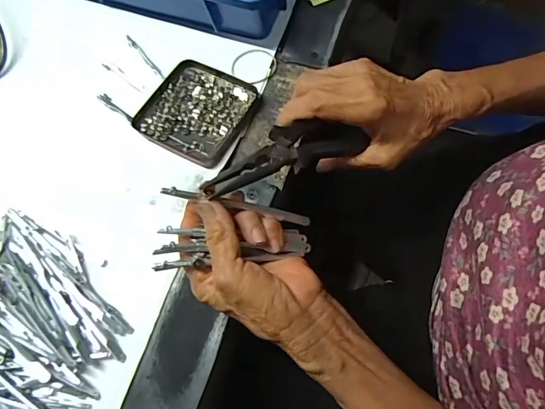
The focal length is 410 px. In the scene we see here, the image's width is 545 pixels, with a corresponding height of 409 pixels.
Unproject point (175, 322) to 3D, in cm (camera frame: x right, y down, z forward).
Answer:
(-7.6, 9.3, 33.0)

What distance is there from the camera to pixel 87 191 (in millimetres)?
401

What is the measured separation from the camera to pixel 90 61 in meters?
0.471

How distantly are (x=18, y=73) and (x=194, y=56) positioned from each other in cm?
20.9

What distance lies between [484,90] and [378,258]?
1.057 feet

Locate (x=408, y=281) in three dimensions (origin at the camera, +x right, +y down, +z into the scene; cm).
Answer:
(19.1, 10.9, 57.2)

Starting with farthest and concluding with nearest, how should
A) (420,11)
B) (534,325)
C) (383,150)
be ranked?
(420,11) > (383,150) > (534,325)

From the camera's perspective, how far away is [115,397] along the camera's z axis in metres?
0.318

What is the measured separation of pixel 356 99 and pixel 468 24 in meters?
1.223

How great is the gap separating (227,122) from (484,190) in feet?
0.788

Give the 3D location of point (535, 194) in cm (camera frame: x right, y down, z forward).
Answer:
(17.9, -0.7, 27.2)

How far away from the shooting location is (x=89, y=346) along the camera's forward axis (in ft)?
1.095

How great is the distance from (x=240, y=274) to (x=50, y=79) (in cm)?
36.0

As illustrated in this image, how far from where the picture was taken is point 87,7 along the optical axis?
0.504 meters

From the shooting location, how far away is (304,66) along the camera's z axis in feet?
1.409

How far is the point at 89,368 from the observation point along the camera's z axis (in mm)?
331

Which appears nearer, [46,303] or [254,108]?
[46,303]

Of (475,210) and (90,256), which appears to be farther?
(90,256)

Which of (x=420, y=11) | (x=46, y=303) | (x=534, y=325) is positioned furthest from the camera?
(x=420, y=11)

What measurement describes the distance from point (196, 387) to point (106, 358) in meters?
0.080

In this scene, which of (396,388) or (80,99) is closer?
(396,388)

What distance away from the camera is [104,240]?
14.96 inches

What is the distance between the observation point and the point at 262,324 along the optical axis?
251 millimetres
